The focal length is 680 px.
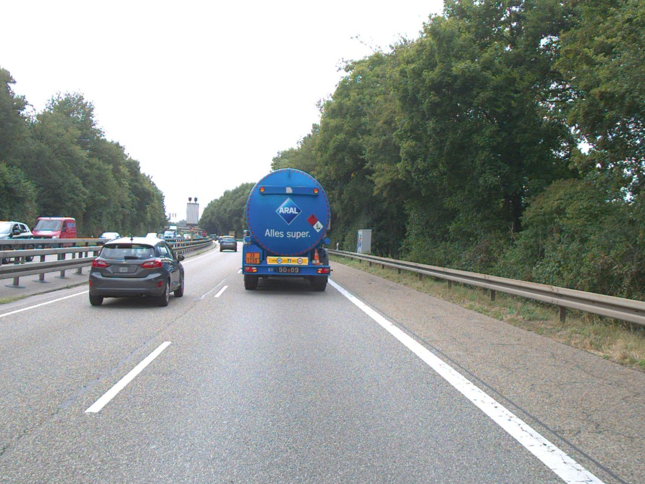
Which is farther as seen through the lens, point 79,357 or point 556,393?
point 79,357

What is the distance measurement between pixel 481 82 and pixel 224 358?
18.6 meters

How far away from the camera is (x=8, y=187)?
61.6 metres

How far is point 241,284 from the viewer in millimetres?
22698

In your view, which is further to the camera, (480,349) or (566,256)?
(566,256)

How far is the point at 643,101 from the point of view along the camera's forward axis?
13.9 m

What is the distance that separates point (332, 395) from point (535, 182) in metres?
19.6

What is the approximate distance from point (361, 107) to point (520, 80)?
2380 cm

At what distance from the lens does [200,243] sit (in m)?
73.7

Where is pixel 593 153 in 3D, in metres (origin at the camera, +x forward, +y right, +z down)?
(18.97, 7.49, -2.34)

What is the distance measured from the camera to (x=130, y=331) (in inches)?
429

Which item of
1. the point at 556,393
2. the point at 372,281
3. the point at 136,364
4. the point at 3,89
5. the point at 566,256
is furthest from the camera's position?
the point at 3,89

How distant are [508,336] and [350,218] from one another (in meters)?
45.2

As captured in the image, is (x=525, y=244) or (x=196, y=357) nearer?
(x=196, y=357)

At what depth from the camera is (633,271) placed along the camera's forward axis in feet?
52.4

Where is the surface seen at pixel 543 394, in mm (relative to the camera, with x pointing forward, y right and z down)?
(6951, 2242, 1474)

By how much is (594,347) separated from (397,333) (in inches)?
119

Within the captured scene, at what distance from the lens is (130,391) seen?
657cm

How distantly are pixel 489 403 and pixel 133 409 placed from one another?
3.30m

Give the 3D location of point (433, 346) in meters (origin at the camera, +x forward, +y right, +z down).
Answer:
(10.03, 1.63, 1.46)

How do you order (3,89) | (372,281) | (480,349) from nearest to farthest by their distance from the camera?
(480,349) < (372,281) < (3,89)

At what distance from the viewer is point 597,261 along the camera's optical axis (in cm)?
1745

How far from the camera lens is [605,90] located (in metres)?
14.0
